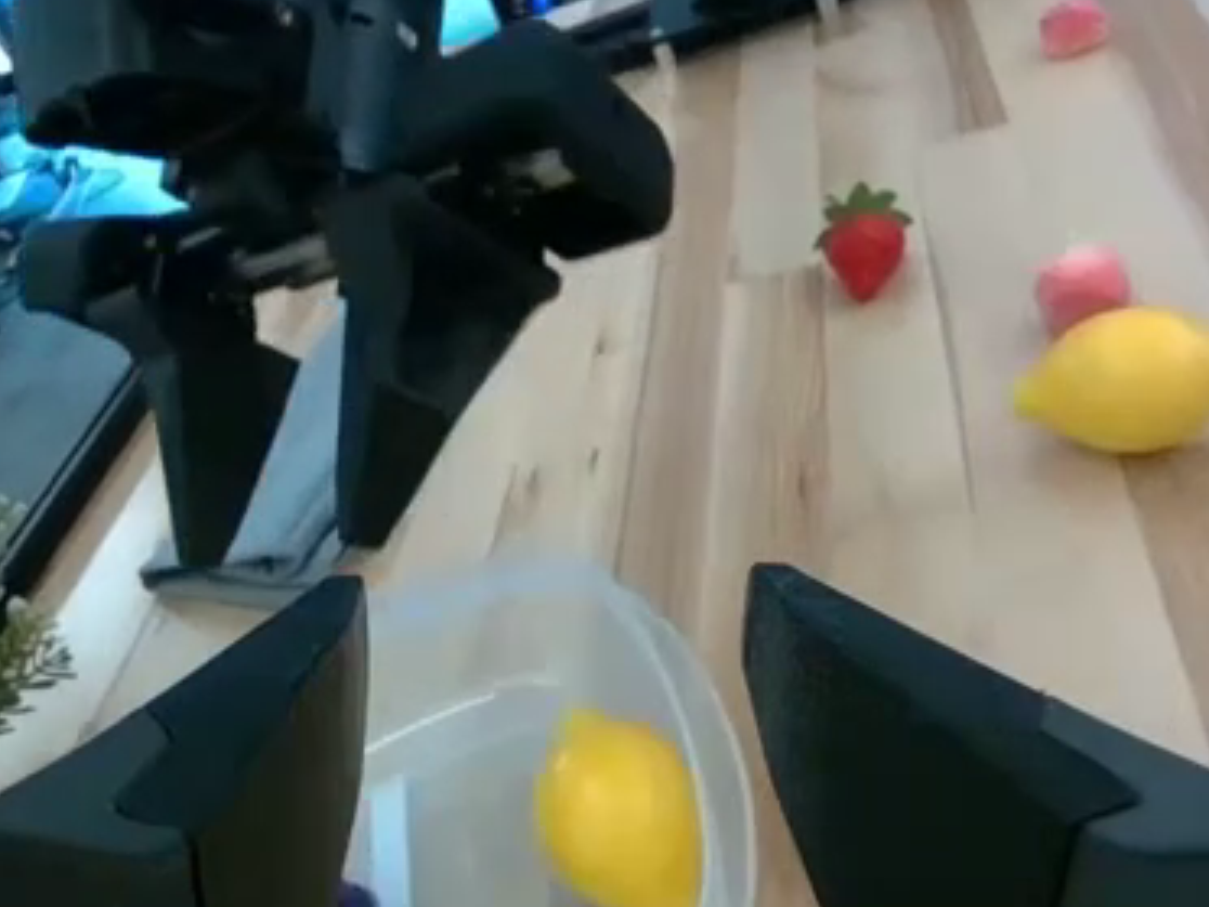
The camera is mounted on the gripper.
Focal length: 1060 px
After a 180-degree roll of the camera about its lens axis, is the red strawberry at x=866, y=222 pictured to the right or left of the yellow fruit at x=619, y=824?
Left
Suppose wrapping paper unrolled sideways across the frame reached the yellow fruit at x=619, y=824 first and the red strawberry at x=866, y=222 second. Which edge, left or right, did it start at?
Left
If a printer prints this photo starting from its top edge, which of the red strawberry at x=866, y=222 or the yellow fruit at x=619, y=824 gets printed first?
The red strawberry
